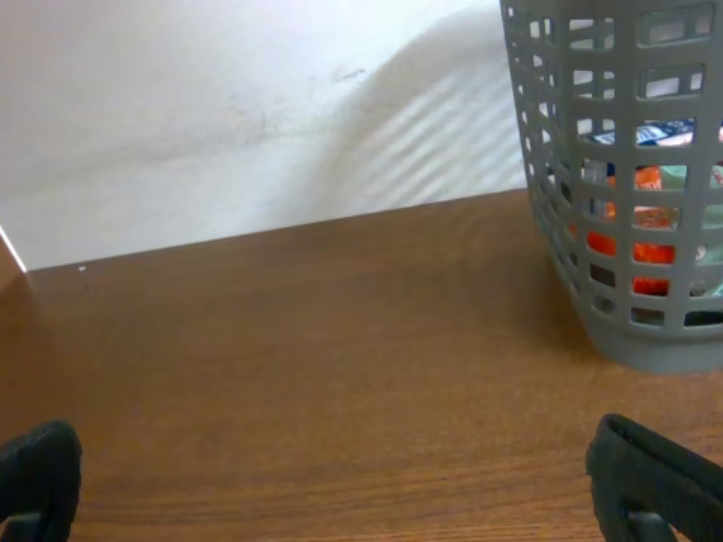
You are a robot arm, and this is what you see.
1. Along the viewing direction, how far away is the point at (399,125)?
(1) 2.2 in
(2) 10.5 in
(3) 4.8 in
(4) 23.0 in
4
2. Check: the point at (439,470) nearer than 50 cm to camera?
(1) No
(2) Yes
2
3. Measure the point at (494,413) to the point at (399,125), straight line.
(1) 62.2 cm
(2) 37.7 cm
2
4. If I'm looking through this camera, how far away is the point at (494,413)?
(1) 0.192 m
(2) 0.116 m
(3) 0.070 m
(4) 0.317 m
4
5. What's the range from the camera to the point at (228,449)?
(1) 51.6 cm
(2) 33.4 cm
2
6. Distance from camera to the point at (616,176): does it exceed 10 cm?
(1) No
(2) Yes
2
